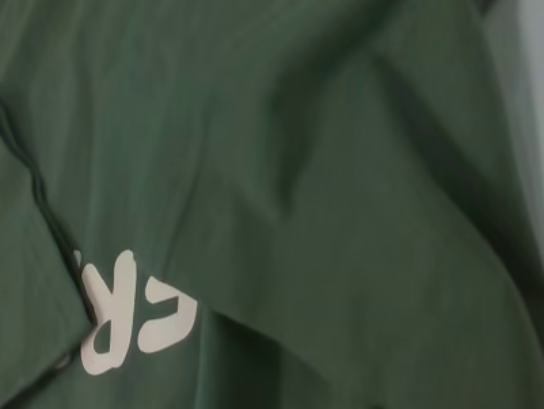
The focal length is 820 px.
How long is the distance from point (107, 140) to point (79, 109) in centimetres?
3.3

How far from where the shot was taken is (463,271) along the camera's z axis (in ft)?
0.714

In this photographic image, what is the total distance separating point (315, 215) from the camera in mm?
251

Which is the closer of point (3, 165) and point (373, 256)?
point (373, 256)

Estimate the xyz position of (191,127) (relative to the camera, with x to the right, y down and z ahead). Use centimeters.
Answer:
(-3.2, -3.1, 32.5)

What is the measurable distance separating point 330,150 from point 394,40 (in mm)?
38

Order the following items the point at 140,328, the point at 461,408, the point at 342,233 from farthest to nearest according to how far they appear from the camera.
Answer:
the point at 140,328 → the point at 342,233 → the point at 461,408

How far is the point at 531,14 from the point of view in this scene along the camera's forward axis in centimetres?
25.0

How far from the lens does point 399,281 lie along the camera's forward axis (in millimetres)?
227

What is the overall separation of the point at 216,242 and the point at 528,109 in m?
0.107

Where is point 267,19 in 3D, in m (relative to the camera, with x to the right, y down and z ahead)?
(-0.002, -0.070, 0.316)

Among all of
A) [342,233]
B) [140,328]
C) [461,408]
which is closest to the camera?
[461,408]

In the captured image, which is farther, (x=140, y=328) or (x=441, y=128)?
(x=140, y=328)

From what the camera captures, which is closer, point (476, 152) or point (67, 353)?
point (476, 152)

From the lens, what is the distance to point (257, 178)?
0.266 meters

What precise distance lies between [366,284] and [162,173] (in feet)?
0.392

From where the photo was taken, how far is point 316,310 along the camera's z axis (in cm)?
24.6

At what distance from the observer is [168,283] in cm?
29.1

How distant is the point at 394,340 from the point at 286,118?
0.079 metres

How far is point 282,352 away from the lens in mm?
265

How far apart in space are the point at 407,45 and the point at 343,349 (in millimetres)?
92

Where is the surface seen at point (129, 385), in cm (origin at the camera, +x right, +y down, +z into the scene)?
(-5.5, 6.9, 31.2)

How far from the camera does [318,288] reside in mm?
247
